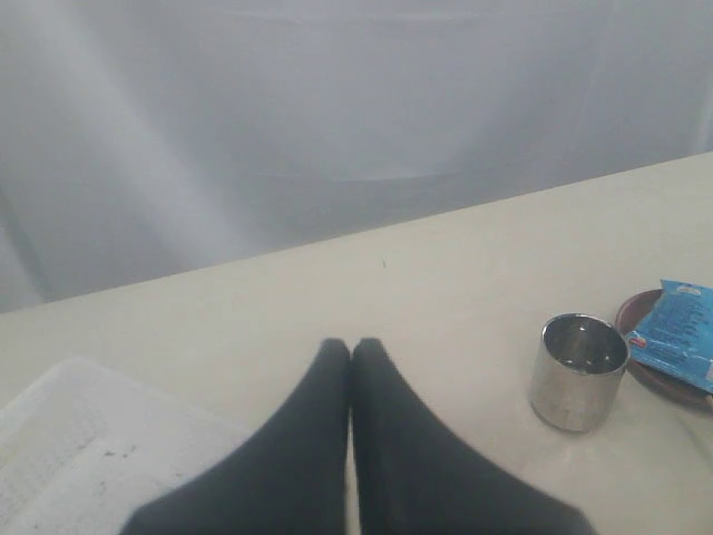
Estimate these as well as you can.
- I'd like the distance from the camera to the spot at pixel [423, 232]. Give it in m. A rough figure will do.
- About 0.72 meters.
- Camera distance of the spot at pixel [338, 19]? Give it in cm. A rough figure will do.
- That's 83 centimeters.
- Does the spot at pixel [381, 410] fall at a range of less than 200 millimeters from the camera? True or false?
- true
